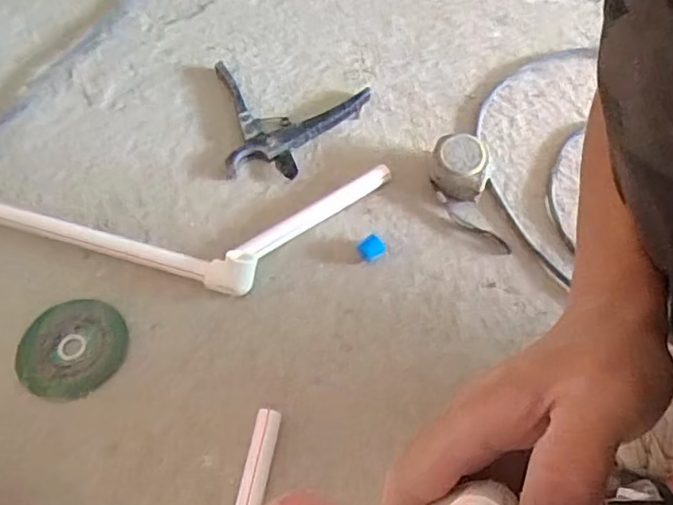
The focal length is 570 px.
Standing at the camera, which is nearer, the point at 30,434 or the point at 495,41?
the point at 30,434

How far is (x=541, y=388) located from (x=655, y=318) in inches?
2.64

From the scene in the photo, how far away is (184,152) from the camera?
64.2cm

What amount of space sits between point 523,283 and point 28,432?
468 millimetres

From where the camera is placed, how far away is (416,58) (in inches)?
27.90

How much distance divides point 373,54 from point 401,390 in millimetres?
425

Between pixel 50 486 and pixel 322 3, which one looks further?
pixel 322 3

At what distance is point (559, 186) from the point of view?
61.8 centimetres

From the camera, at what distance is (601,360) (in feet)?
0.686

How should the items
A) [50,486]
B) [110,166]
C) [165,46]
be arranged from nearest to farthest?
[50,486]
[110,166]
[165,46]

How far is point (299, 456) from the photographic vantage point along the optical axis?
486mm

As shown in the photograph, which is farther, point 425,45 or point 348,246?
point 425,45

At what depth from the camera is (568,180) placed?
2.045ft

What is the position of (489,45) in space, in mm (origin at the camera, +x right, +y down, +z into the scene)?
(197, -267, 721)

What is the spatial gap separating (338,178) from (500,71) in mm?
265

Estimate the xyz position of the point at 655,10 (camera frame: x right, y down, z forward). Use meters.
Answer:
(0.089, -0.068, 0.154)

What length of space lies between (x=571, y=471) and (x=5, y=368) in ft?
1.626

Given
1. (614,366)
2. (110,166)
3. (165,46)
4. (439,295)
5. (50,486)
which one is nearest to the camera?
(614,366)

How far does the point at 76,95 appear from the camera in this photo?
2.182ft

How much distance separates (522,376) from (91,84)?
630mm

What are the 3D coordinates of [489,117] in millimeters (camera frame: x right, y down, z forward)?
(181, -160, 661)

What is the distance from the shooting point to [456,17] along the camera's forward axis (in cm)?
74.5

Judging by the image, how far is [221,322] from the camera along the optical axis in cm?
54.4
